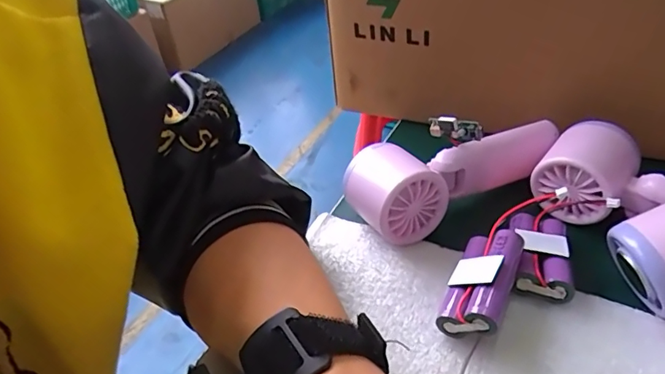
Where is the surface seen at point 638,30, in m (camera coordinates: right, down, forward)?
(0.252, -0.129, 0.403)

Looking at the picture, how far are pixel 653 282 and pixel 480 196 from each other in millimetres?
126

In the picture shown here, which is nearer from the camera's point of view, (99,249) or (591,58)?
(99,249)

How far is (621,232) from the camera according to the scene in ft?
0.908

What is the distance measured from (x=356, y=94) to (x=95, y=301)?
1.002ft

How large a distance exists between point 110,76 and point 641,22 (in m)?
0.396

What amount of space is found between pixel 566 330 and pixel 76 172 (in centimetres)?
26.8

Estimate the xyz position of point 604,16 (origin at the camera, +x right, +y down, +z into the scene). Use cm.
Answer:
(22.5, -14.1, 40.3)

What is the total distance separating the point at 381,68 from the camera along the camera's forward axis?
43.2 centimetres

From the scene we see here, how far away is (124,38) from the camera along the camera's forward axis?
0.828 feet

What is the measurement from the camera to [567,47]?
480 millimetres

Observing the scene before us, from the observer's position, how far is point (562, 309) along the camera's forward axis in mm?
283

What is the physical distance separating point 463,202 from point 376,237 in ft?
0.243

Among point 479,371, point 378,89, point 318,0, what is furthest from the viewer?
point 318,0

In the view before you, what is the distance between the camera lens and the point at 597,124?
33.6 cm

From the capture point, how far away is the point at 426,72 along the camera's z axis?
0.425 meters

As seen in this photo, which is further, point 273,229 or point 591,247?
point 591,247

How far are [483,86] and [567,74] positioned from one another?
0.114 metres

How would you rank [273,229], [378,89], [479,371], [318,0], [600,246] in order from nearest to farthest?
[479,371], [273,229], [600,246], [378,89], [318,0]

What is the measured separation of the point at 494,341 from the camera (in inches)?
10.59

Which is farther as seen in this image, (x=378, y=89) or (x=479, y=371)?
(x=378, y=89)

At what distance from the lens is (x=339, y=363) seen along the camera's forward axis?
0.200 metres

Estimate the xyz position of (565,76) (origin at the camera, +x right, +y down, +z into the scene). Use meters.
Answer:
(0.253, -0.120, 0.530)
